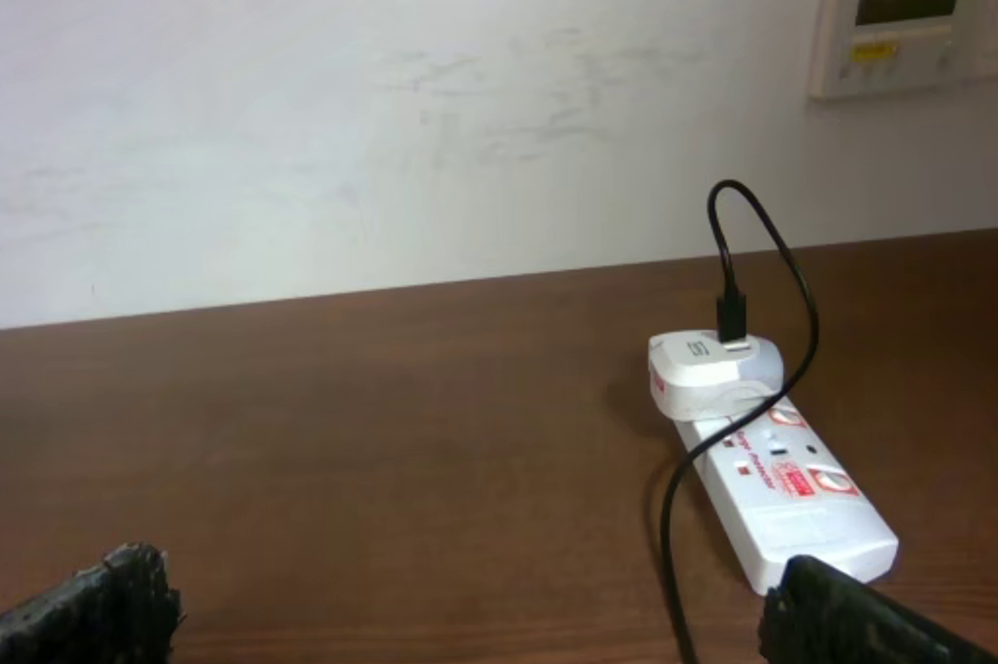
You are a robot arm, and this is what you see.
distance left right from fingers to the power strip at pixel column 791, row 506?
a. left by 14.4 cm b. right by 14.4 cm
b
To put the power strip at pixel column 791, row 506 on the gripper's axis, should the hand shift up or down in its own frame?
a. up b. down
b
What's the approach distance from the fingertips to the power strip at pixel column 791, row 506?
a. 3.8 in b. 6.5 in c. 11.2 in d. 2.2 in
b
